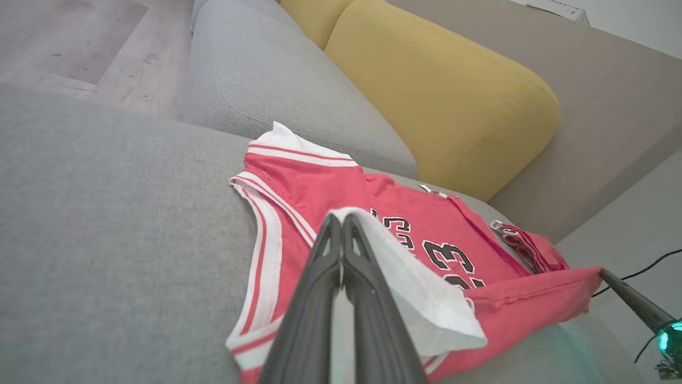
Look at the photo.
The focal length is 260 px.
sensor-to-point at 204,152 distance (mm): 255
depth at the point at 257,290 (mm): 169
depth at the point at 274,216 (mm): 218
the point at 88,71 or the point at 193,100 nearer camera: point at 193,100
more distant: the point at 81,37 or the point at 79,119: point at 81,37
